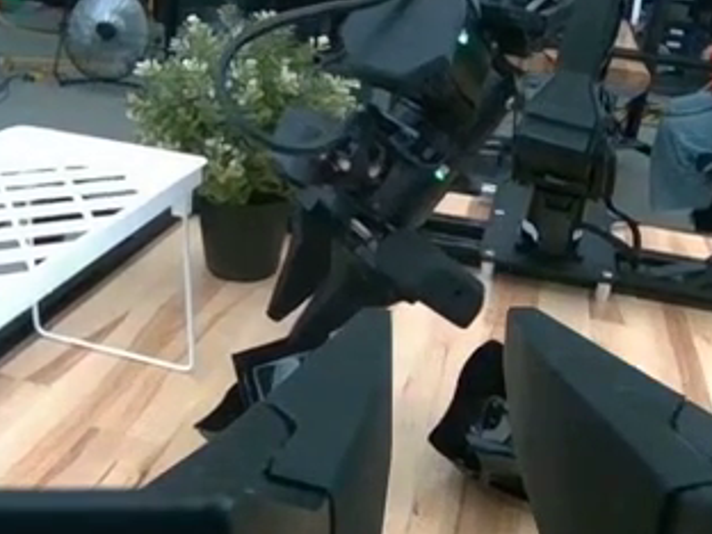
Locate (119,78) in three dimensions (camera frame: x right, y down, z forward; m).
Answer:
(-1.174, -0.942, 3.674)

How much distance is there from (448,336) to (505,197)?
0.205 metres

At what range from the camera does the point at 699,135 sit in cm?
201.0

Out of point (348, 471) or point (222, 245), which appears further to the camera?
point (222, 245)

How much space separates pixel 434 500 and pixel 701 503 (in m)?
0.384

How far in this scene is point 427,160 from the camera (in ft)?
1.227

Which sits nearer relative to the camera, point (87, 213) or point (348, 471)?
point (348, 471)

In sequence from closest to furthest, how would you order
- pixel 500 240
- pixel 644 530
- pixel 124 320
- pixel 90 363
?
pixel 644 530, pixel 90 363, pixel 124 320, pixel 500 240

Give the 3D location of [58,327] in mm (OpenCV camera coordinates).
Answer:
(-213, 42, 543)

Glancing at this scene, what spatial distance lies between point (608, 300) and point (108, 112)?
318.4 centimetres

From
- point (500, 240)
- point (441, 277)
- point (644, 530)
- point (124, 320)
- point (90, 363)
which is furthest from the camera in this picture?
point (500, 240)

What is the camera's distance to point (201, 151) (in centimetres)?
52.9

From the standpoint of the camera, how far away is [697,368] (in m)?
0.558

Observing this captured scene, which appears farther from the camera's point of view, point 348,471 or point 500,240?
point 500,240

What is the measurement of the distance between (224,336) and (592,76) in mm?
363

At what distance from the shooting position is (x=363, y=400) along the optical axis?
0.077 m

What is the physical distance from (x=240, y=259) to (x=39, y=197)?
22.8 cm

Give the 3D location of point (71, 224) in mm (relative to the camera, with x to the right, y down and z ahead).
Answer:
(-139, -21, 368)

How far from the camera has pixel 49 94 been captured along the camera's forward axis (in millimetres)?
3588

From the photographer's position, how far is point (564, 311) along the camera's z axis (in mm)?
618

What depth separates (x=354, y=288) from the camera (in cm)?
39.3

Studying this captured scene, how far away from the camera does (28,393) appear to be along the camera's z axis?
0.478 m

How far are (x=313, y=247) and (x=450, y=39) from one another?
152mm
